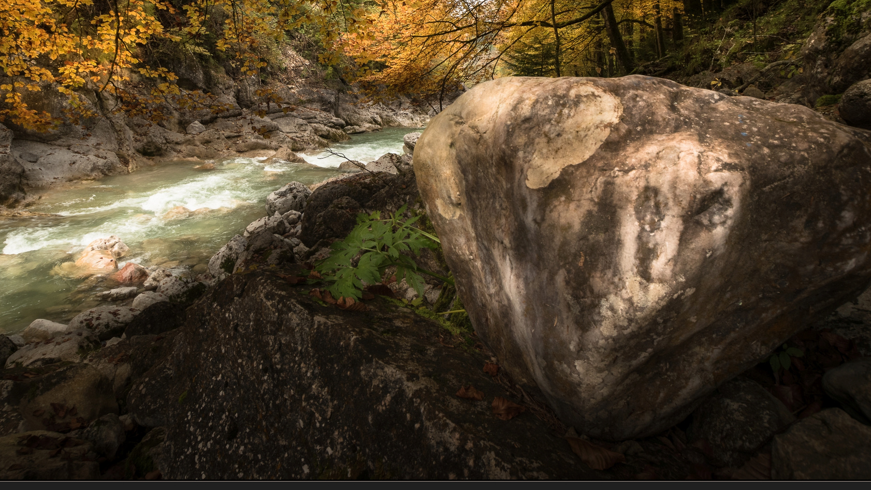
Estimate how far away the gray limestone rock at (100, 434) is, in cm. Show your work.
Edge pixels: (94, 450), (122, 422)
Physical size: about 26.1 cm
Size in the image = sqrt((122 - 94)^2 + (450 - 422)^2) = 40 px
Focal length: about 400 px
Depth = focal length * physical size / size in the image = 400 * 26.1 / 40 = 261.0 cm
